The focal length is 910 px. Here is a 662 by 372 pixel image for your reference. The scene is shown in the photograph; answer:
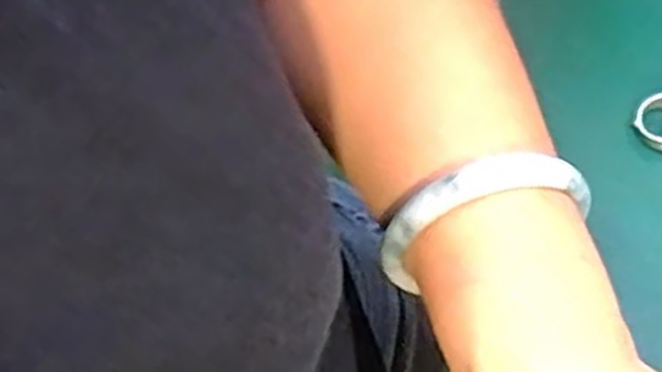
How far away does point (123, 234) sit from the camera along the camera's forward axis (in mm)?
179

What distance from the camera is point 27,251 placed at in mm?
169

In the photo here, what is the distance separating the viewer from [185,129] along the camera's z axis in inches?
7.54

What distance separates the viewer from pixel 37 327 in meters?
0.17

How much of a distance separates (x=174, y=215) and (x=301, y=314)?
44 mm

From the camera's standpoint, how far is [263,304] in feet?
0.66

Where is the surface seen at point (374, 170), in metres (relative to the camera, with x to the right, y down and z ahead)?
(0.014, -0.005, 0.283)

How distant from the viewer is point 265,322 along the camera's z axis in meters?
0.20

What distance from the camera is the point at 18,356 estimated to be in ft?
0.54

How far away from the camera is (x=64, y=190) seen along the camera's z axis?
6.80 inches

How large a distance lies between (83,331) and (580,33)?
10.85 inches

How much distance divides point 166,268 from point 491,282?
0.10 m

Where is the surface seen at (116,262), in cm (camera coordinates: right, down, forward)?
(-4.0, 1.4, 17.8)

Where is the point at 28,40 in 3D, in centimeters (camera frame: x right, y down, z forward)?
(-5.5, -2.7, 17.1)

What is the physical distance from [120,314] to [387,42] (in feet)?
0.43

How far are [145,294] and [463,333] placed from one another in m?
0.11

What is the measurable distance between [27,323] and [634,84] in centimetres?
27.4

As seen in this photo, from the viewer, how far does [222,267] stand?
0.633ft
